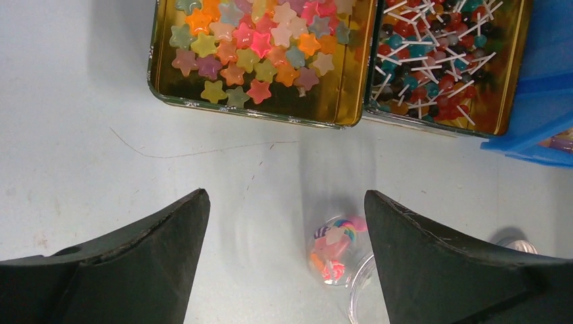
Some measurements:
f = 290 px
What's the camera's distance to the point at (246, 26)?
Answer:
roughly 25.4 centimetres
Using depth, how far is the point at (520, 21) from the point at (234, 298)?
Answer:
roughly 41.2 centimetres
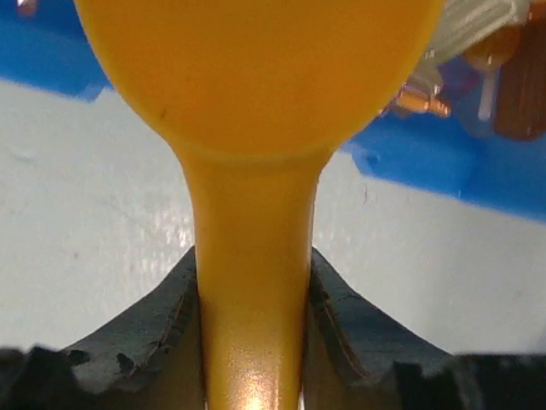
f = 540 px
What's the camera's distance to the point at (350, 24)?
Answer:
roughly 8.5 centimetres
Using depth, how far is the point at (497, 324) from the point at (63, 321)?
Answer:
roughly 21.8 centimetres
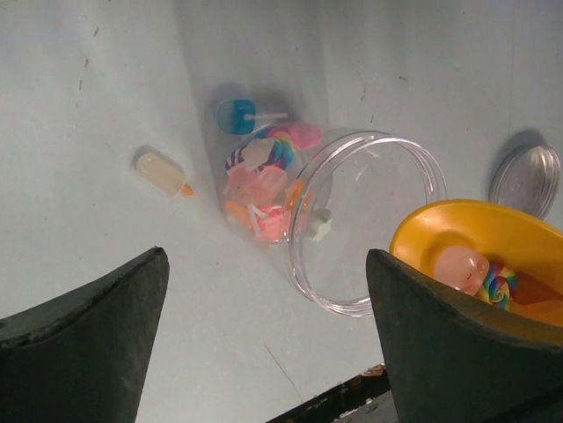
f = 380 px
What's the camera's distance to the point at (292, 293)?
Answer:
roughly 27.8 centimetres
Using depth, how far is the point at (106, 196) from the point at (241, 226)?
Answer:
roughly 8.3 centimetres
